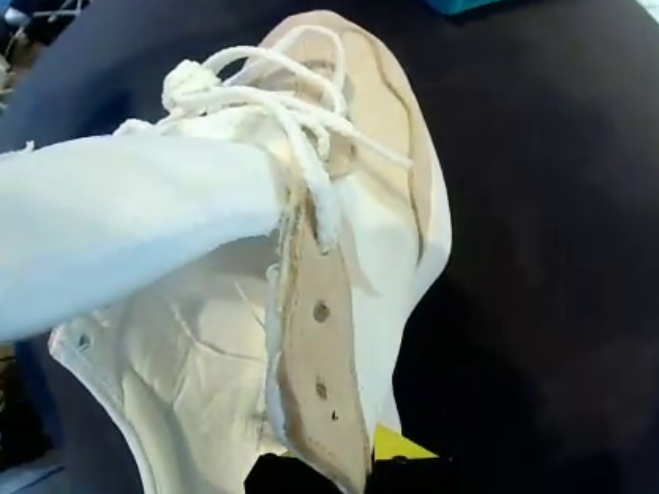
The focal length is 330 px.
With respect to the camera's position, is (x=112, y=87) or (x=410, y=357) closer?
(x=410, y=357)

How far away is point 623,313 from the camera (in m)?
0.18

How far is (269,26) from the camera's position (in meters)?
0.27

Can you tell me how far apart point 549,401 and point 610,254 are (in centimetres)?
12.2

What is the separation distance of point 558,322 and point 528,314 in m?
0.03

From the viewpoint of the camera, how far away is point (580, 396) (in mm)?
175

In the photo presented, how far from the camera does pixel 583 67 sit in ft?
0.68

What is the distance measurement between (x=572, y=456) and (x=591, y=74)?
13.16 inches

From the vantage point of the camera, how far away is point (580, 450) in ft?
0.55

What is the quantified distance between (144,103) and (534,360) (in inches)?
16.40

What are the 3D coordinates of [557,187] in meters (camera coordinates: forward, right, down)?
(0.201, 0.163, -0.051)

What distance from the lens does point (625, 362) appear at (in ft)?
0.56

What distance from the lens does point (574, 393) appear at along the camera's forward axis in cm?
17.6

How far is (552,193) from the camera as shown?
0.659 ft

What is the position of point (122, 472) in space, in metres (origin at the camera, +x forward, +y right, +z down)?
(0.238, -0.227, 0.220)

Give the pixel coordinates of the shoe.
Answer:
(210, 229)

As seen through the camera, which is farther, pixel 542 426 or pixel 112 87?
pixel 112 87

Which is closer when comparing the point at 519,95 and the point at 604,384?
the point at 604,384
